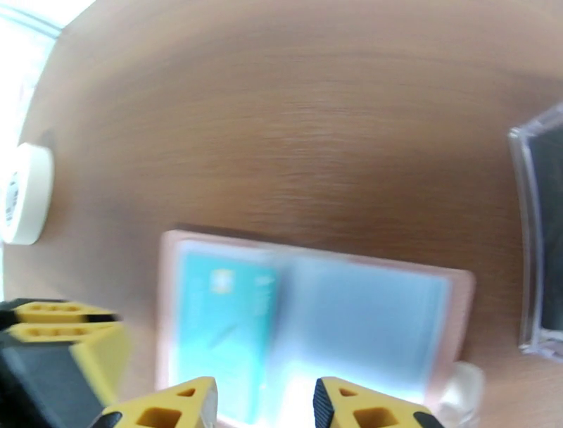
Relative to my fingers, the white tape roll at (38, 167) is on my left.
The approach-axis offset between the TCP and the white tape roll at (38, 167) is 17.5 cm.
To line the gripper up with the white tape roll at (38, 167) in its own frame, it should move 25.5 cm to the left and 4.3 cm up.
